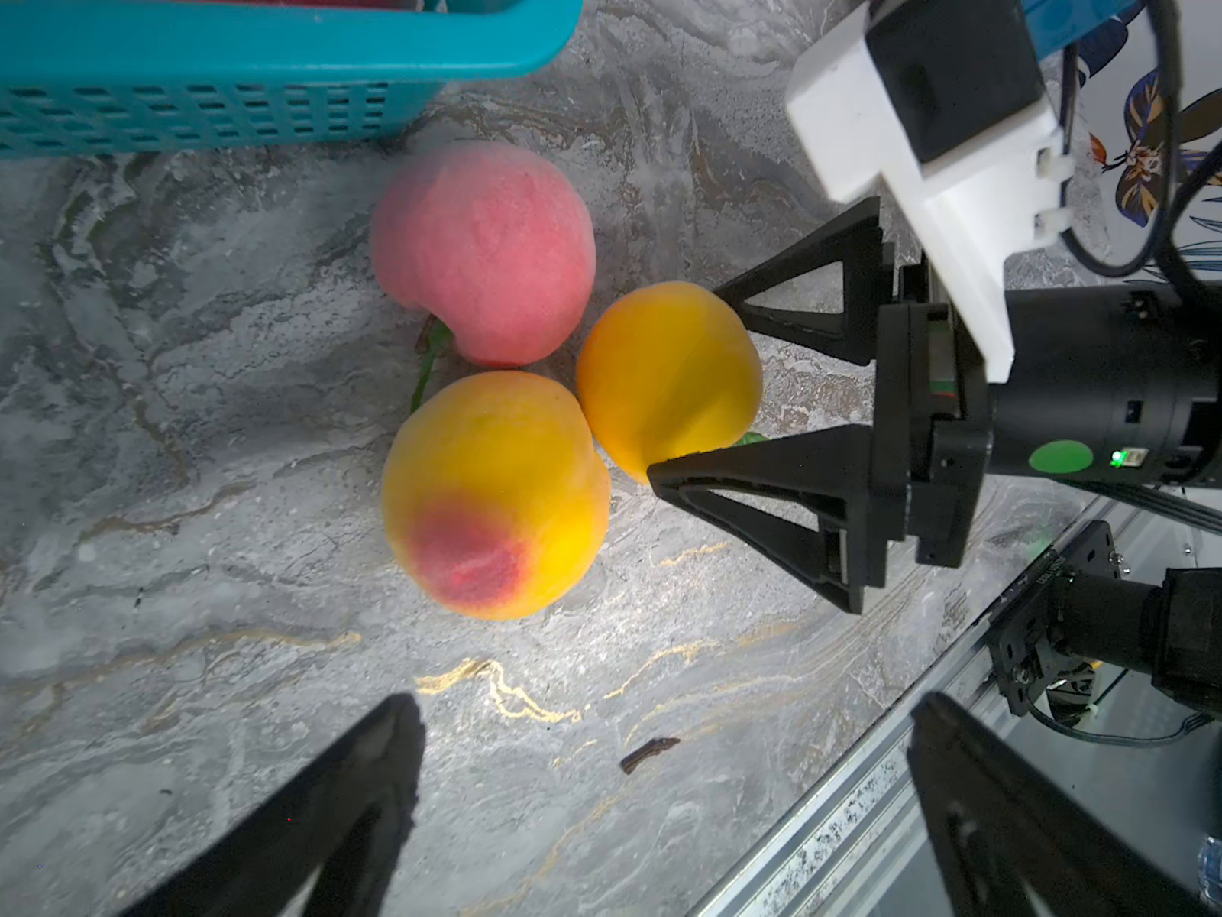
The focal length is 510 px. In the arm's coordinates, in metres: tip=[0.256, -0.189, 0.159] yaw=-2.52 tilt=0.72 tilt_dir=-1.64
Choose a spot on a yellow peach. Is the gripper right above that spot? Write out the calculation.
Yellow peach: pixel (663, 356)
Going straight down, the gripper lands at: (539, 610)
Offset right in the picture: about 0.041 m
Offset up in the picture: about 0.084 m
Picture right, in the arm's axes = (cos(yaw), sin(yaw)) = (cos(-2.52), sin(-2.52)) = (-0.813, -0.582)
Picture up, in the arm's axes = (-sin(yaw), cos(yaw)) = (0.582, -0.813)
Move = offset right * picture right + offset up * picture up = 0.041 * (-0.813, -0.582) + 0.084 * (0.582, -0.813) = (0.016, -0.092) m
New position = tip + move = (0.256, -0.189) + (0.016, -0.092) = (0.272, -0.281) m
Length of the move = sqrt(0.016^2 + (-0.092)^2) = 0.093 m
Lined up (within 0.02 m)? 0.093 >= 0.02, so no
